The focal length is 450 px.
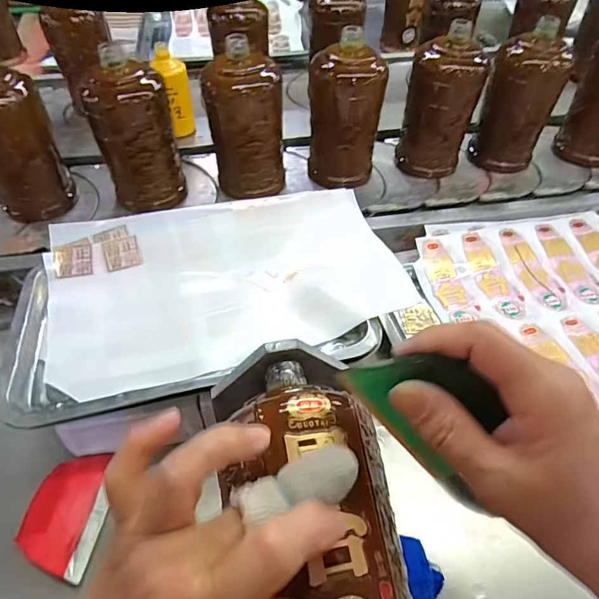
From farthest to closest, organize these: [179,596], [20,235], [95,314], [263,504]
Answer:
[20,235] → [95,314] → [263,504] → [179,596]

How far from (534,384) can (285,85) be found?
0.786 m

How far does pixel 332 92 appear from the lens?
52.4cm

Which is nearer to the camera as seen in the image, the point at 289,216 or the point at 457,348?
the point at 457,348

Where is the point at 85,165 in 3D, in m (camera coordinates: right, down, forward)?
(-0.300, -0.189, 0.636)

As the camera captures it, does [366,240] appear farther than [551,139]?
No

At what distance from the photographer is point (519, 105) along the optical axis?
0.589 metres

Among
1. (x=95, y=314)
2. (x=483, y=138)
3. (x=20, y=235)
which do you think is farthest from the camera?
(x=483, y=138)

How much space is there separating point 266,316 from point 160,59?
415 millimetres

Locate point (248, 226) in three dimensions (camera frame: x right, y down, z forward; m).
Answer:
(-0.054, -0.077, 0.481)

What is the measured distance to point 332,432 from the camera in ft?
0.750

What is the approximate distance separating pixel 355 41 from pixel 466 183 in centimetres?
23.1

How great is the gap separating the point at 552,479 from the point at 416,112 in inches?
20.60

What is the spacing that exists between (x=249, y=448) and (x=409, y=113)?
53.8 cm

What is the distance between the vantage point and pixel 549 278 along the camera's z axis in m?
0.518

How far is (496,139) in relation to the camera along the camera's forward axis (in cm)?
63.7

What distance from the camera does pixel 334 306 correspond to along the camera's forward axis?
0.410 meters

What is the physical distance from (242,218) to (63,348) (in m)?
0.214

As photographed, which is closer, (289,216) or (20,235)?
(289,216)

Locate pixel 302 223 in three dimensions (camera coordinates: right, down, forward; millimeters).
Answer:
(3, -81, 482)

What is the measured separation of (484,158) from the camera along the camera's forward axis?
0.663 m

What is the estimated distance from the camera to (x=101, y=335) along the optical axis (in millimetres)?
398

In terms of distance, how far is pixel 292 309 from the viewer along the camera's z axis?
16.47 inches
